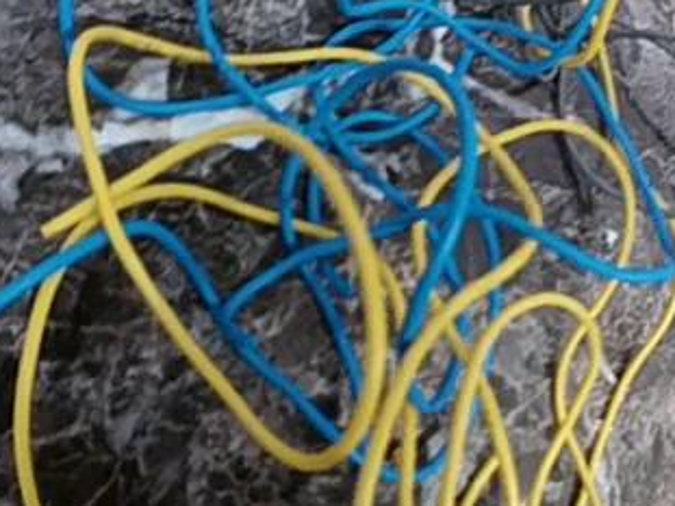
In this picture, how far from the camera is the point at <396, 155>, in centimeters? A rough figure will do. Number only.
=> 14
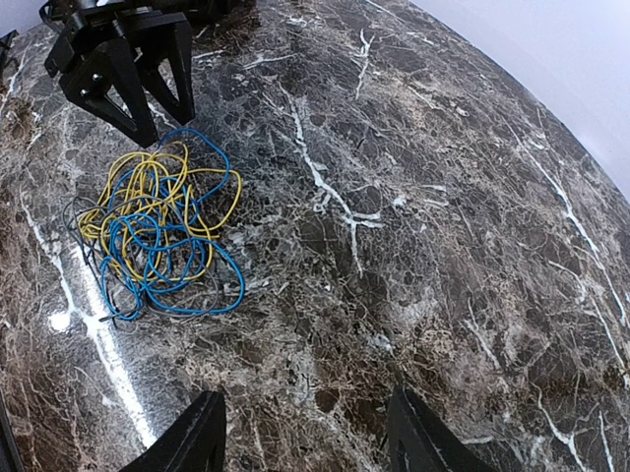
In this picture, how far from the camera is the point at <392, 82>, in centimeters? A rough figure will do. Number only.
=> 36
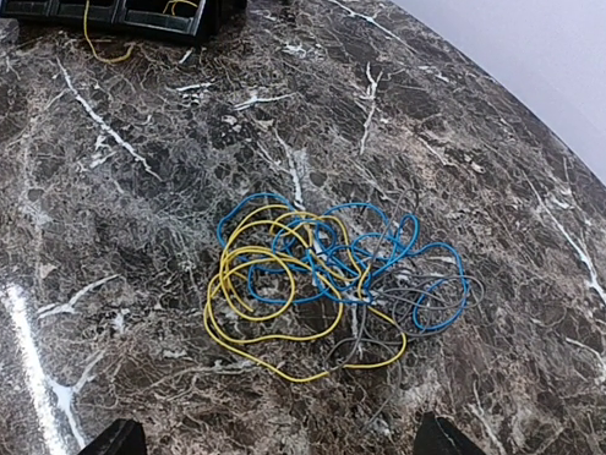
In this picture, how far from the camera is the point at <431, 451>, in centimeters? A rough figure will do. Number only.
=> 9
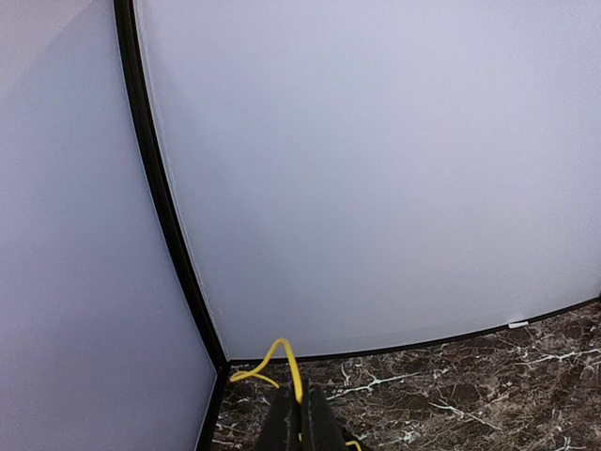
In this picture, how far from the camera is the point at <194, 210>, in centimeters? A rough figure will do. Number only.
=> 64
